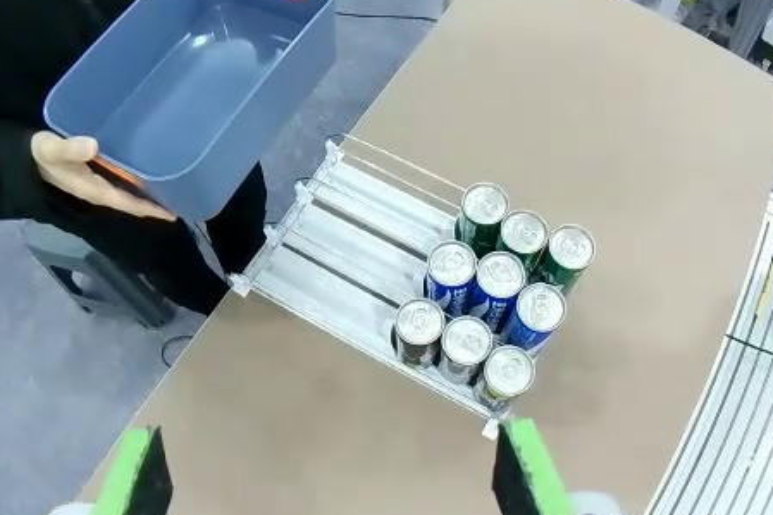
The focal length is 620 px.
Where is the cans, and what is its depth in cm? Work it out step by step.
Location: (494, 298)
Edges: (475, 280), (516, 299)
Apparent size = sqrt((516 - 475)^2 + (299 - 280)^2) = 45 px
Real size ≈ 4.7 cm
Depth = focal length * real size / apparent size = 620 * 4.7 / 45 = 64.8 cm
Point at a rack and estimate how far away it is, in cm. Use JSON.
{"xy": [340, 226], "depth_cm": 82.0}
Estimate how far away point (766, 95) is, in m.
0.84
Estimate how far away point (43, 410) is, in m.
1.68
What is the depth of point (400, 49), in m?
2.11
